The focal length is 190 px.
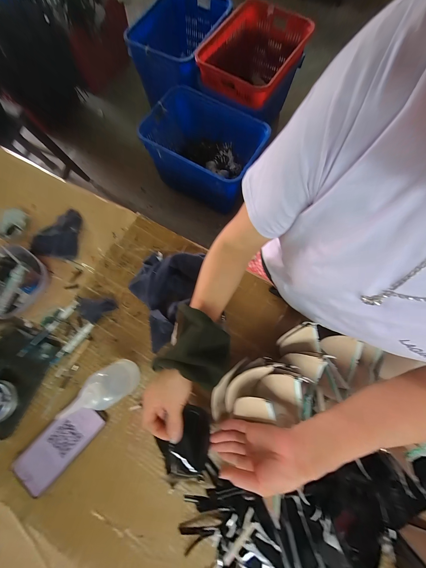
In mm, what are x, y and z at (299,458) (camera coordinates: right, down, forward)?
(110, 222, 245)

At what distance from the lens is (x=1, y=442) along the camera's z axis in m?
0.365

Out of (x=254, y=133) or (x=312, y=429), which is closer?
(x=312, y=429)

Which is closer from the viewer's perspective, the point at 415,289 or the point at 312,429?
the point at 415,289

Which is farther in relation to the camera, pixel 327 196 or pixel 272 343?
pixel 272 343

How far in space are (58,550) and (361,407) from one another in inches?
21.90

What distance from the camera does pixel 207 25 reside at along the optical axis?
4.600ft

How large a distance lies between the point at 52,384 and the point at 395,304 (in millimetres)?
570

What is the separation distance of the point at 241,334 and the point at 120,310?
26.9cm

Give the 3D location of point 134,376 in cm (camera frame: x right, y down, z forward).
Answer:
(-15.1, 17.9, 37.0)

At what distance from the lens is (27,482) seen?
0.345 metres

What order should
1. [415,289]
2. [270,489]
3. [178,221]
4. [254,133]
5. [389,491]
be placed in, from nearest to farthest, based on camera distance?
[415,289], [270,489], [389,491], [254,133], [178,221]

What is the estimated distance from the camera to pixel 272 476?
24.3cm

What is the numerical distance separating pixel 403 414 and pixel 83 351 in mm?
546

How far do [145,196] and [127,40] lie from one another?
85.8 centimetres

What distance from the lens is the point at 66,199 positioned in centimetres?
47.6

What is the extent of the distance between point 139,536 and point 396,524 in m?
0.431

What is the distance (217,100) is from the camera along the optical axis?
3.604 ft

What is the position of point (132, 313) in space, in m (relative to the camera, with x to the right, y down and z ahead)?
(-0.174, 0.063, 0.417)

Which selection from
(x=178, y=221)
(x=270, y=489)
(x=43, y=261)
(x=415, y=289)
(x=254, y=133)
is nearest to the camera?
(x=415, y=289)

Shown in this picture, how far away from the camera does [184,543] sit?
331mm

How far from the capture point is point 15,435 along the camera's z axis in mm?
368
